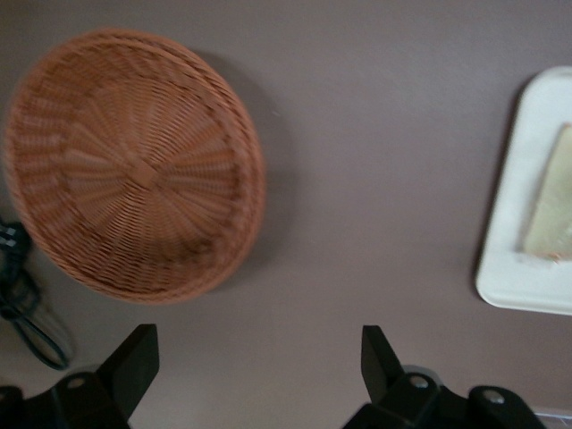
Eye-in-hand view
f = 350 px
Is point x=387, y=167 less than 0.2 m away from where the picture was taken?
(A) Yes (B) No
(B)

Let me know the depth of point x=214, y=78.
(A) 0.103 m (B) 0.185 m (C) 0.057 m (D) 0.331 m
(D)

